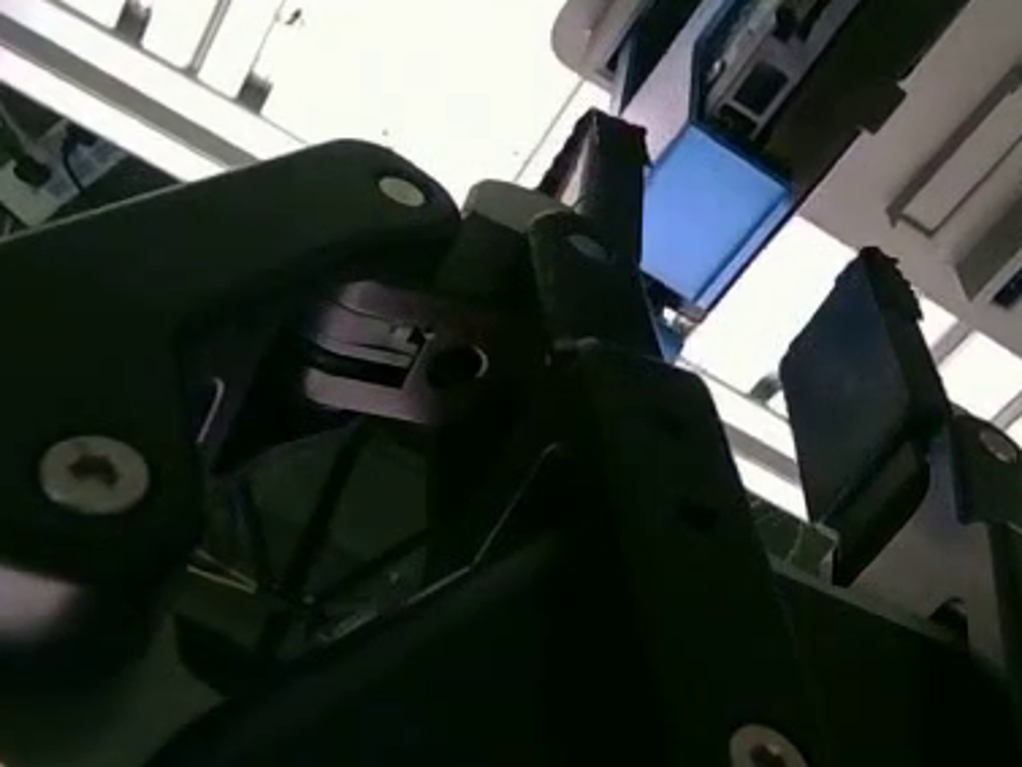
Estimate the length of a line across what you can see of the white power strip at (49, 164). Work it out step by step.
Real span: about 7.3 cm
Endpoints: (32, 142), (74, 195)
Span in pixels = sqrt((74 - 32)^2 + (195 - 142)^2) = 68 px
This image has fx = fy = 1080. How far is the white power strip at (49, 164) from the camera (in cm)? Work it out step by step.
Depth = focal length * real span / span in pixels = 1080 * 7.3 / 68 = 115.9 cm
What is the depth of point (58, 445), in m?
0.064
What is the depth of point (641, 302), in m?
0.109
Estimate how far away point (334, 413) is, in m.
0.103
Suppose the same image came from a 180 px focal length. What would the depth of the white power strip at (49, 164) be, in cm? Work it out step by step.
Depth = focal length * real span / span in pixels = 180 * 7.3 / 68 = 19.3 cm
